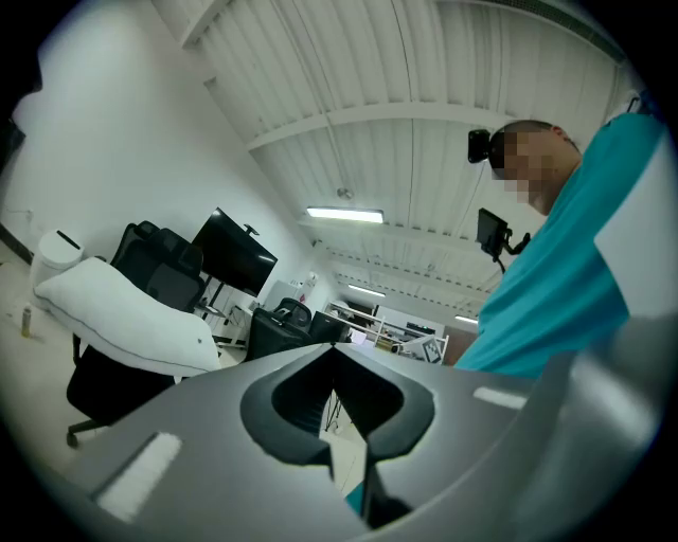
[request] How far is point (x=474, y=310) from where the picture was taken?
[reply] 3.64 meters
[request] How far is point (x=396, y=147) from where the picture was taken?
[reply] 1.35 meters
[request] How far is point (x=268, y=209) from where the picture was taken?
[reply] 2.47 meters
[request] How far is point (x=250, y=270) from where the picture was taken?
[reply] 2.05 meters
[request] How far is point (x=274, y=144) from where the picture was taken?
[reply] 1.78 meters
